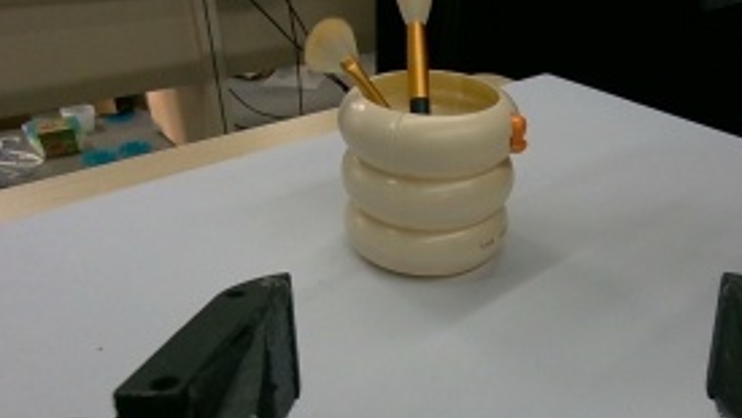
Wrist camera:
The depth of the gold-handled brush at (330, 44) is 30.3 centimeters.
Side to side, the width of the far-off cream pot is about 9.5 centimeters.
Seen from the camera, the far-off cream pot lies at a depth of 30.2 centimeters.
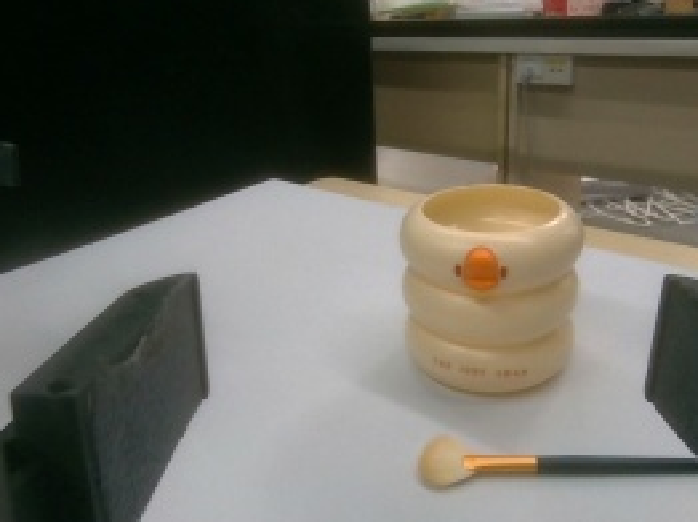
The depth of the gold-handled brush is 27.5 centimeters.
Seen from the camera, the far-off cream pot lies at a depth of 29.1 centimeters.
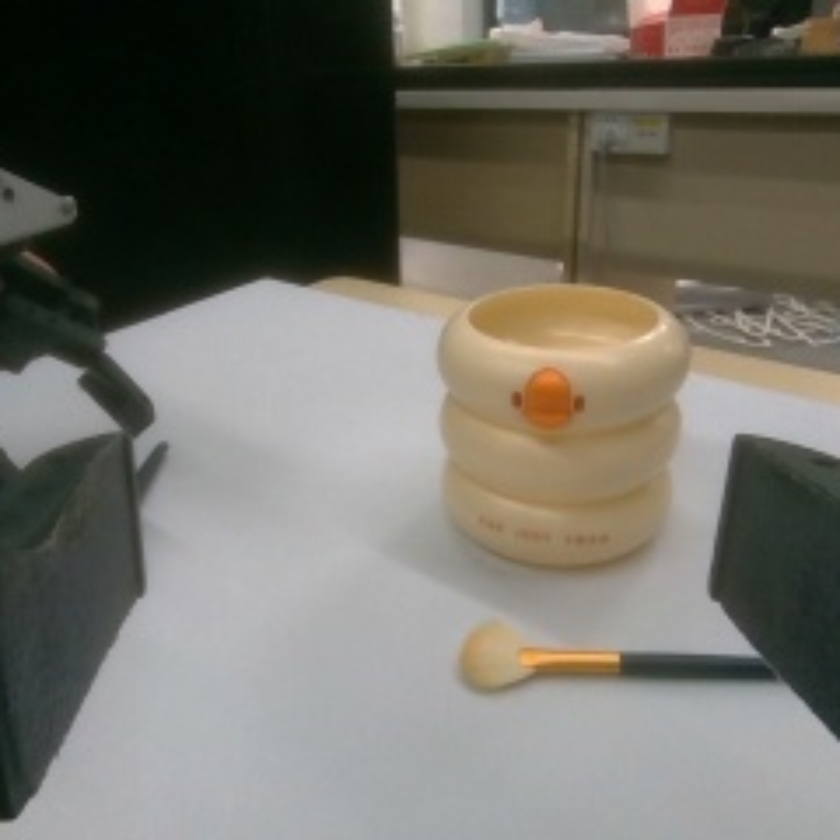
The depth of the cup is 28.1 centimeters.
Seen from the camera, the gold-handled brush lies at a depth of 27.0 centimeters.
